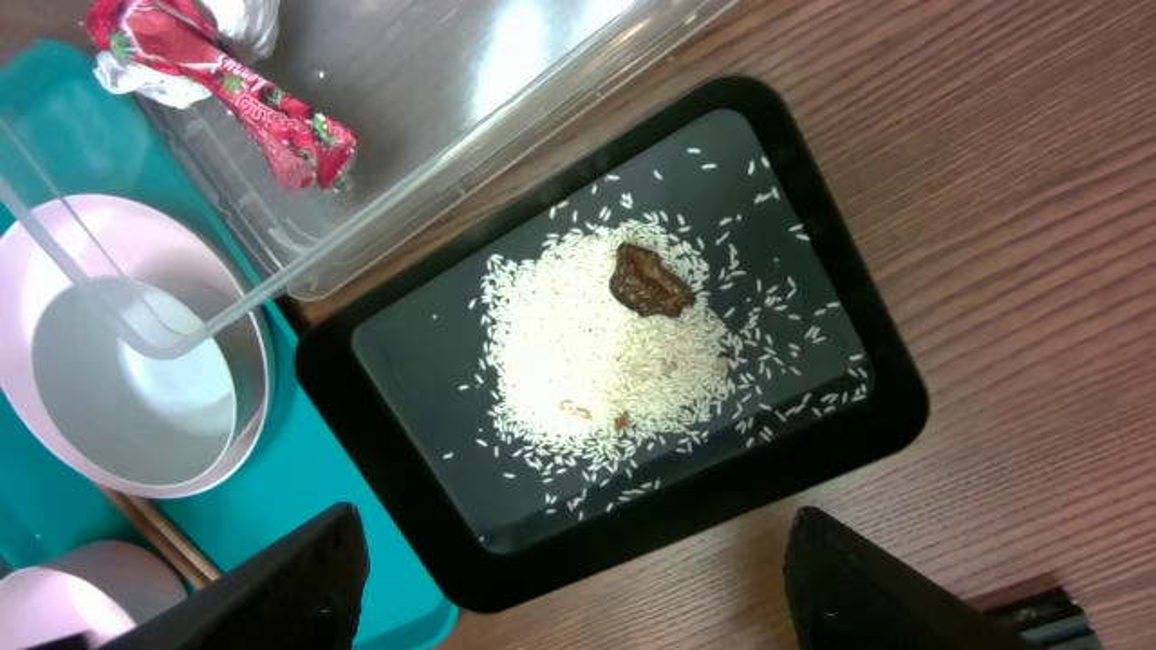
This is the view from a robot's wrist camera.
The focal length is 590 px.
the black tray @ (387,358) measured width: 7.6 inches.
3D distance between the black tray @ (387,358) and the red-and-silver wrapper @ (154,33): 7.4 inches.
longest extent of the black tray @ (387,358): 10.9 inches.
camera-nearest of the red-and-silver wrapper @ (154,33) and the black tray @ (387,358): The red-and-silver wrapper.
